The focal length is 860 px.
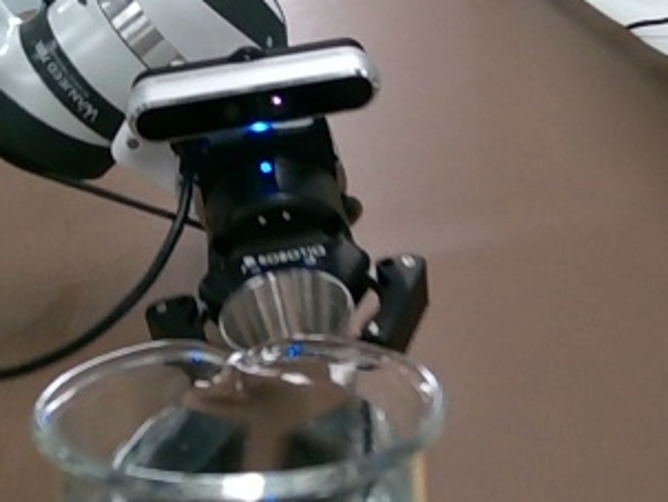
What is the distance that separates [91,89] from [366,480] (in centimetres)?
35.4

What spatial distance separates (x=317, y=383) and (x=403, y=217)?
510 millimetres

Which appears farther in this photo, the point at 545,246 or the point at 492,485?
the point at 545,246

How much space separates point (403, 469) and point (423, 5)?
0.992 metres

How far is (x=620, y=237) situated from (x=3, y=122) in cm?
41.9

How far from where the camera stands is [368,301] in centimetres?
36.1

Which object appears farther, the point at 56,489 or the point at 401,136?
the point at 401,136

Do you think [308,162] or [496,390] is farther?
[496,390]

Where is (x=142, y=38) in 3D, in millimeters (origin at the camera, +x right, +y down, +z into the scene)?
(-95, -106, 420)

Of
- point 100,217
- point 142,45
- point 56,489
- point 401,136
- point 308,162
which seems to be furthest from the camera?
point 401,136

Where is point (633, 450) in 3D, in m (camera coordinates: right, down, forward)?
(0.160, 0.105, 0.461)

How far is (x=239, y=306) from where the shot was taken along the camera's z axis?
0.328m

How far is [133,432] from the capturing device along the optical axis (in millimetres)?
154

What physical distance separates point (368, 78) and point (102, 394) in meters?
0.206

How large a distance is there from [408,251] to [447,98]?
258 millimetres

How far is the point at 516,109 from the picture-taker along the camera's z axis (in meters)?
0.795

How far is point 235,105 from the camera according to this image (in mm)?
332

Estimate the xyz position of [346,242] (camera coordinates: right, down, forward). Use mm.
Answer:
(5, -4, 349)

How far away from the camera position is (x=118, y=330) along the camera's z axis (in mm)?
595

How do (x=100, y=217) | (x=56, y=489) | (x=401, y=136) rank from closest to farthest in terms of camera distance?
(x=56, y=489)
(x=100, y=217)
(x=401, y=136)

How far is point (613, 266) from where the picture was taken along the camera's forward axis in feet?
1.935

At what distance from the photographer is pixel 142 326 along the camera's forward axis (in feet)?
1.959

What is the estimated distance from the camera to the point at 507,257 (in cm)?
61.3
